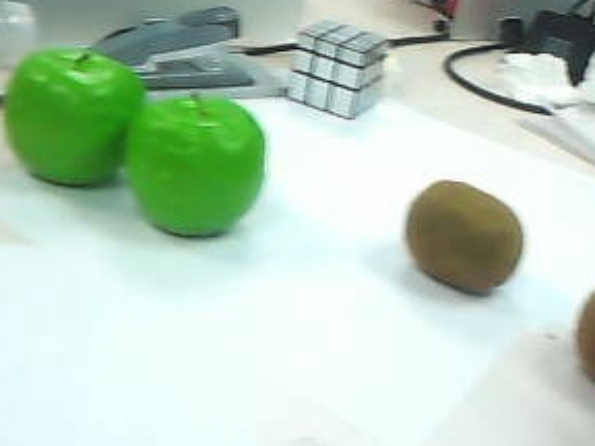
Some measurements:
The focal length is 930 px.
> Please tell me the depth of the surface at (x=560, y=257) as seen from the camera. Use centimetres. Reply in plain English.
59 cm or so.
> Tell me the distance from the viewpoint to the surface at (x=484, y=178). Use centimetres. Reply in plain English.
About 68 cm.
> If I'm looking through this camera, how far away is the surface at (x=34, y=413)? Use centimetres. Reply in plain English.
Maybe 40 cm.
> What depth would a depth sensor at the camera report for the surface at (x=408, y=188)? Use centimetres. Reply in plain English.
That's 64 cm.
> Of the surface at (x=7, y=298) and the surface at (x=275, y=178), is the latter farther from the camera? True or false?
true
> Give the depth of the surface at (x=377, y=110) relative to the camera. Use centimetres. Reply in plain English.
77 cm from the camera.
